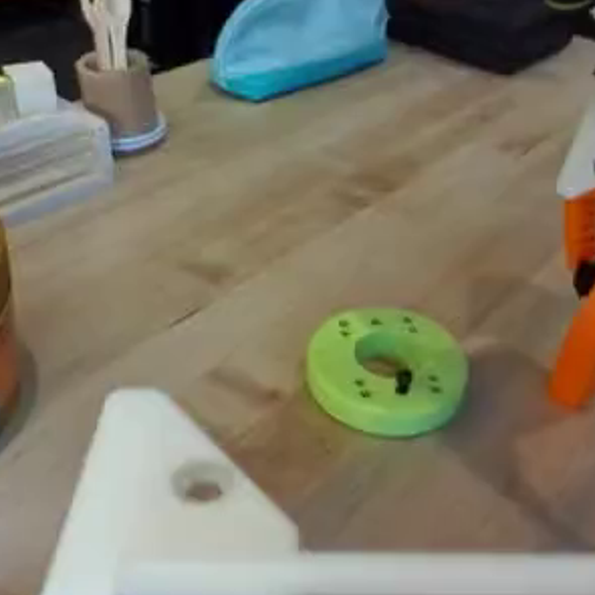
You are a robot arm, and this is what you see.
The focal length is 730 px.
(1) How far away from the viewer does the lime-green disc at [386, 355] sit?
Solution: The lime-green disc at [386, 355] sits about 42.3 cm away.
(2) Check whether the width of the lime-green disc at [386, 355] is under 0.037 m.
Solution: No
